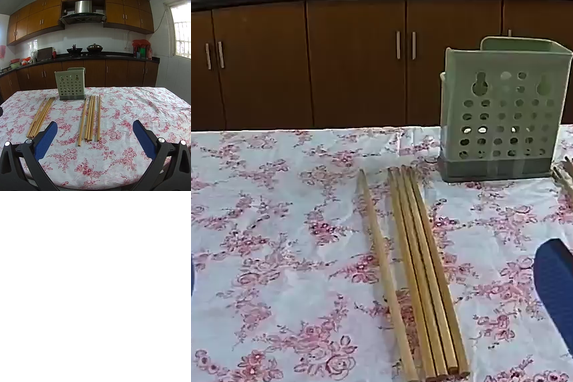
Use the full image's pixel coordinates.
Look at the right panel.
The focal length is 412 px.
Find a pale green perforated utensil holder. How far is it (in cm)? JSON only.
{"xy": [504, 111], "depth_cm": 40.8}
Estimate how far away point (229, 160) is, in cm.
49.8
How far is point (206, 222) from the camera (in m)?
0.373
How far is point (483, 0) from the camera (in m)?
1.501
